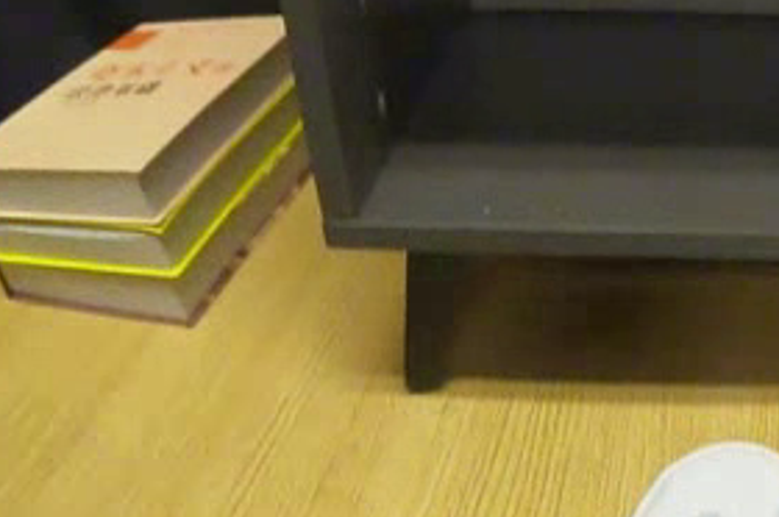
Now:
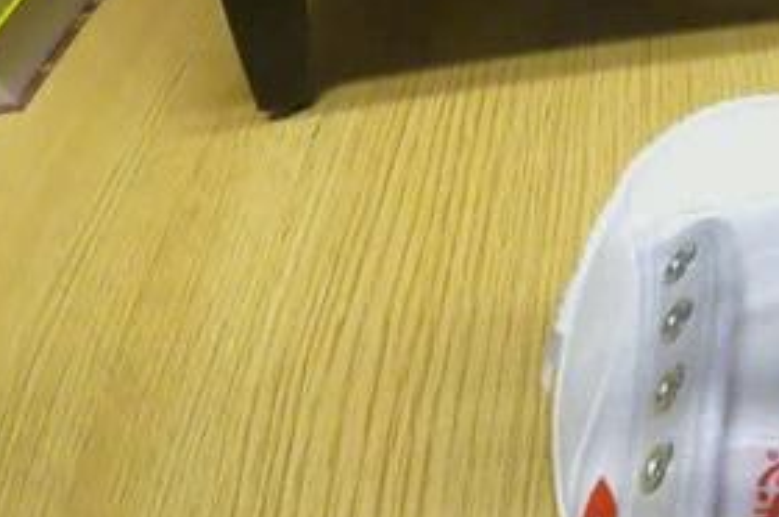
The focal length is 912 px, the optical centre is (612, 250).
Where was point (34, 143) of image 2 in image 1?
[208, 359]
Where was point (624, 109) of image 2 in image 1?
[650, 431]
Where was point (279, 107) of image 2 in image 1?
[418, 386]
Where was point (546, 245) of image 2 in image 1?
[600, 507]
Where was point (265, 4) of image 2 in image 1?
[429, 322]
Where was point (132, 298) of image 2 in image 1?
[311, 493]
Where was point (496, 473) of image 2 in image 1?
out of view
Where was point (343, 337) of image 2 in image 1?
out of view
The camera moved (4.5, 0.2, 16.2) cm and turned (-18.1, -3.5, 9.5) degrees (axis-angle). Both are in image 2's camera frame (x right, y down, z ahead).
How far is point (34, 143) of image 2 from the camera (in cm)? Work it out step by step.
In image 1: (208, 359)
Lens distortion: too large to triangulate
Depth by eye ≈ 31.9 cm
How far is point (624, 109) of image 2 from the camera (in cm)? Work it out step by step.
In image 1: (650, 431)
Lens distortion: too large to triangulate
Depth by eye ≈ 25.4 cm
